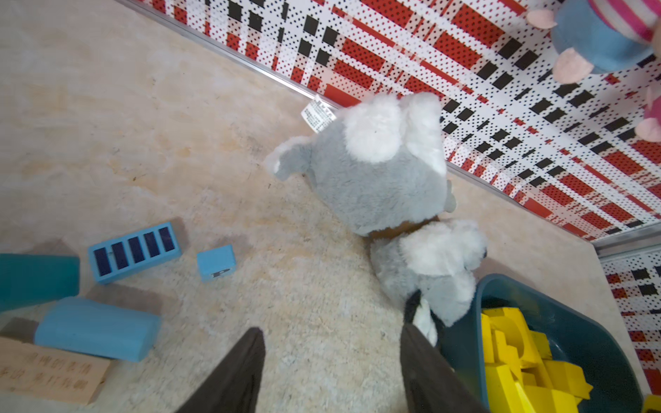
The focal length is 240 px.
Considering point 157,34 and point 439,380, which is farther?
point 157,34

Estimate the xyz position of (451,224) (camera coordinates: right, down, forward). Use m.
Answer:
(0.121, 0.016, 0.239)

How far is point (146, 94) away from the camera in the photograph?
27.7cm

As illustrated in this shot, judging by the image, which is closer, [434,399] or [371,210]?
[434,399]

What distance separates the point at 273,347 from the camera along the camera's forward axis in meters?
0.219

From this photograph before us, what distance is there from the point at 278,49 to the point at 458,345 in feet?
1.498

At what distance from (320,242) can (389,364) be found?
0.461 feet

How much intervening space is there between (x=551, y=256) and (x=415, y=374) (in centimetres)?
53.8

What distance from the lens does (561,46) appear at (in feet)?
0.785

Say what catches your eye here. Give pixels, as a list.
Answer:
- bare-wood plank [43, 372]

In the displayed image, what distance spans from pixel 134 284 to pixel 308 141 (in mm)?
195

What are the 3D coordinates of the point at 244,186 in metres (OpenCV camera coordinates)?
(-0.099, -0.022, 0.275)

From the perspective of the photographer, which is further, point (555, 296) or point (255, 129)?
point (555, 296)

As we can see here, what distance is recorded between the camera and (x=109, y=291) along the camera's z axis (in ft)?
0.633

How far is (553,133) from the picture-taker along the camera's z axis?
40.6cm

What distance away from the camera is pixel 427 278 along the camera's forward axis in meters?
0.213

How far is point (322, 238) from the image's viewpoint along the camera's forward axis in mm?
285

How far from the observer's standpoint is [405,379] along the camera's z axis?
0.298 ft
